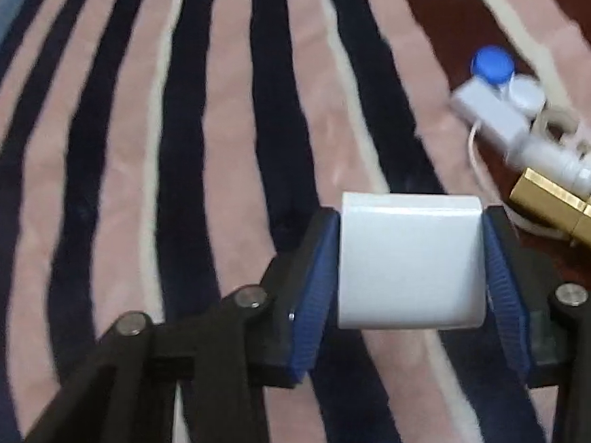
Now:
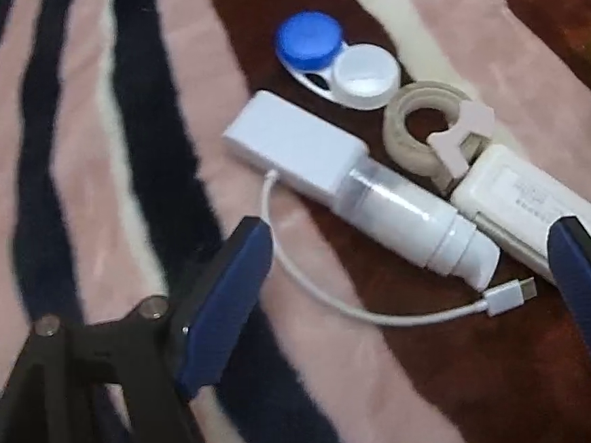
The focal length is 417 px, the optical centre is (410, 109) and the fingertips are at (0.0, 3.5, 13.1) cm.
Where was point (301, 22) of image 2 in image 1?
[489, 52]
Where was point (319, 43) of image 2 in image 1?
[500, 68]
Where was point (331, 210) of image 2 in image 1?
[502, 159]
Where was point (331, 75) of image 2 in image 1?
[506, 90]
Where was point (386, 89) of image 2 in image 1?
[537, 106]
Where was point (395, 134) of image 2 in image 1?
[540, 132]
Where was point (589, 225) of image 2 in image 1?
out of view
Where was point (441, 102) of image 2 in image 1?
[566, 122]
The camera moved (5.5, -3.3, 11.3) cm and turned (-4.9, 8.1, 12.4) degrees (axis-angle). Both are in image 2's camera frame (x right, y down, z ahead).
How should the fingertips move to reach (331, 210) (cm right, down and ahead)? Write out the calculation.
In image 1: (502, 159)
Lens distortion: small
Corrected for the turn = (502, 159) rotated by (4.9, -8.1, -12.4) degrees = (446, 109)
Disparity in x = 446 - 331 = 115 px
Pixels from centre = 446 - 410 = 36 px
Depth = (focal length * move right - pixels from centre * move ahead) / disparity = (417 * 5.5 - 36 * 11.3) / 115 = (2293.5 - 406.8) / 115 = 1886.7 / 115 = 16.4 cm
Right of the camera: about -3.2 cm
Down from the camera: about 4.1 cm
From the fingertips = (right, down, depth) - fingertips = (-3.2, 4.1, 16.4) - (0.0, 3.5, 13.1) = (-3.2, 0.6, 3.3) cm
Between the fingers? no
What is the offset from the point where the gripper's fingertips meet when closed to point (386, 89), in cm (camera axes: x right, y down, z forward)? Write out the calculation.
In image 1: (537, 106)
Lens distortion: too large to triangulate
Depth: about 18.0 cm
Right of the camera = (x - centre x) * depth / focal length = (386 - 410) * 18.0 / 417 = -1.0 cm
Down from the camera = (y - centre y) * depth / focal length = (89 - 109) * 18.0 / 417 = -0.9 cm
From the fingertips = (right, down, depth) - fingertips = (-1.0, -0.9, 18.0) - (0.0, 3.5, 13.1) = (-1.0, -4.4, 4.9) cm
Between the fingers? no
